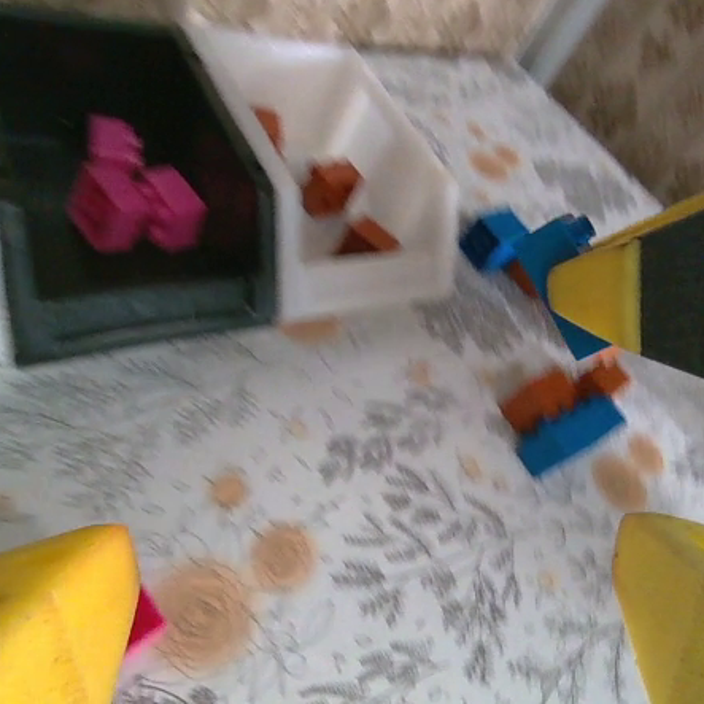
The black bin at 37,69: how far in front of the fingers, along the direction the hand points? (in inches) 11.0
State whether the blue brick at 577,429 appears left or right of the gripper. right
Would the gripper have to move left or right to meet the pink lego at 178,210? left
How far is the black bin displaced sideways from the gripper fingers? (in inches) 6.9 left
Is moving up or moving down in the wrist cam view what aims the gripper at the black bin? up
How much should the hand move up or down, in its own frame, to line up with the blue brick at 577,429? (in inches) 5.3 down
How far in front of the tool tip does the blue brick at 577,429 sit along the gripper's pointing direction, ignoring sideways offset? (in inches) 8.6
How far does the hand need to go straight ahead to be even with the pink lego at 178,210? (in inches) 9.8
